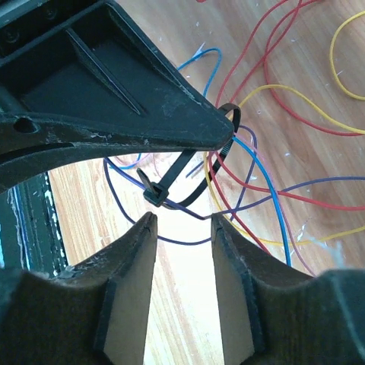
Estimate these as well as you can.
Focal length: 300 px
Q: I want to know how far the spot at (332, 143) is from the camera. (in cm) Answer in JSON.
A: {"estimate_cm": 19.6}
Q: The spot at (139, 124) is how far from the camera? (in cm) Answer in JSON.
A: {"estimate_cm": 11.9}
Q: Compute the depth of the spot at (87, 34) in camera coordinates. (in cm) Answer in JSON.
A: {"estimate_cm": 12.5}
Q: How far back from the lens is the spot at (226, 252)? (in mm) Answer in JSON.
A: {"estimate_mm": 97}
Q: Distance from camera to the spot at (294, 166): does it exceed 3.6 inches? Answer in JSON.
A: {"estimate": true}
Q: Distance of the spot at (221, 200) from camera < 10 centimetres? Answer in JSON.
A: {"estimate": false}
